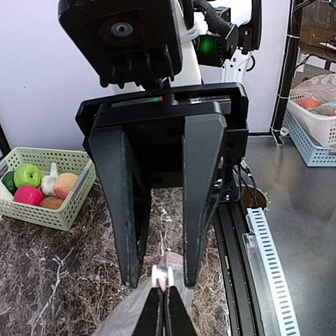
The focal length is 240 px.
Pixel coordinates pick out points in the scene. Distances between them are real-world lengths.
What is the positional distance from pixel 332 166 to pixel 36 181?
883 mm

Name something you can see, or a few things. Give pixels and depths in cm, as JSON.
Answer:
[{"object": "pale green basket", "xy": [74, 210], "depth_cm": 52.8}, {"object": "white slider", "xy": [162, 276], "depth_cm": 9.7}, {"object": "white slotted strip", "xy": [269, 262], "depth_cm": 43.8}, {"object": "food", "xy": [29, 183], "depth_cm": 54.1}]

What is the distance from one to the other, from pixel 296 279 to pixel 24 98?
3.028 feet

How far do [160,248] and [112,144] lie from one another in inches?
15.95

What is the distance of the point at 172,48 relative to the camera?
0.255 feet

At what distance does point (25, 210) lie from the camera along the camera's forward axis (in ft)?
1.586

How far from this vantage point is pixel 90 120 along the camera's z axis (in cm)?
13.9

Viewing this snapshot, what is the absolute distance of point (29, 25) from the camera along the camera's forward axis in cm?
54.2

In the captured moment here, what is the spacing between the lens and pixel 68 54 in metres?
0.614

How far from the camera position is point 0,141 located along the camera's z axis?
75.6 cm

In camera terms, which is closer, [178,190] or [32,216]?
[32,216]

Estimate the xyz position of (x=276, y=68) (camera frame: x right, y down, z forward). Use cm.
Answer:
(34.6, -31.4, 66.7)

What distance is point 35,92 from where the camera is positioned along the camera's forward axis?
0.680m

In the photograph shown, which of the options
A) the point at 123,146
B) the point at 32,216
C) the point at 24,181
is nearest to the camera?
the point at 123,146

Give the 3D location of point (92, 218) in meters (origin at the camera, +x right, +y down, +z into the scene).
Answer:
(-0.180, 0.119, 0.543)

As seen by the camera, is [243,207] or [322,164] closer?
[243,207]

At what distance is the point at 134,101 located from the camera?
12.7 centimetres

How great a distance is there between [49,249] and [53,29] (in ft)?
1.954
